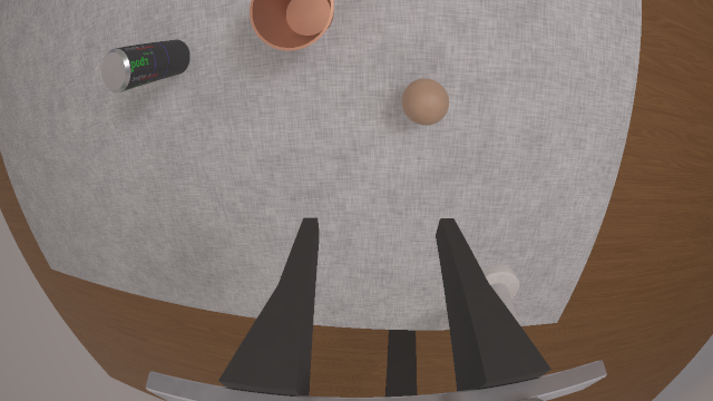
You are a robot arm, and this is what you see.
what depth is the point at [71, 94] at
Use cm.
Answer: 41.6
Can you tell if the cup located at [291, 21] is more than 50 centimeters away from the camera? Return a boolean.
Answer: False
Where along the depth axis is the can located at [144, 64], counting from the camera (cm)?
Answer: 28.6
